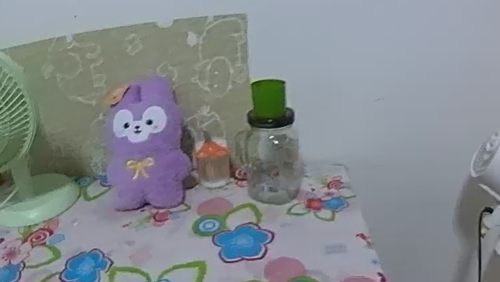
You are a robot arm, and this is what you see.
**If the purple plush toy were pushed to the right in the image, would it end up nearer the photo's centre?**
yes

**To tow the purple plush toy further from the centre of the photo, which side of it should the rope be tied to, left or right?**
left

